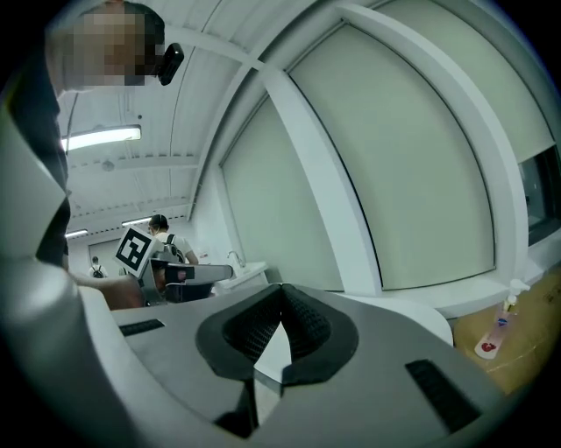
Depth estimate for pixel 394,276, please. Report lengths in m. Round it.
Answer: Approx. 0.67 metres
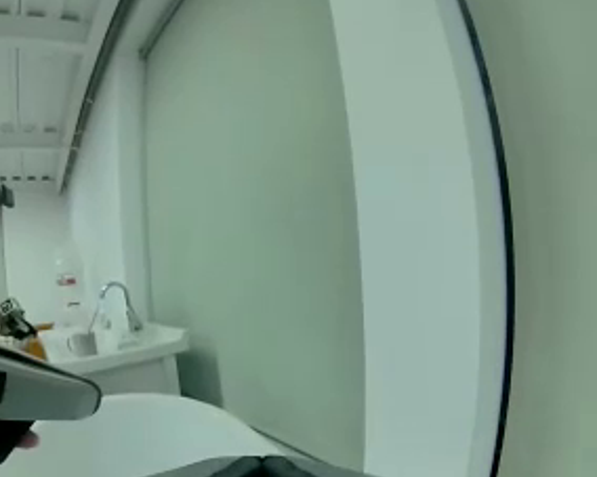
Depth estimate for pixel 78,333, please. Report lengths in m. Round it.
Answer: Approx. 0.98 metres
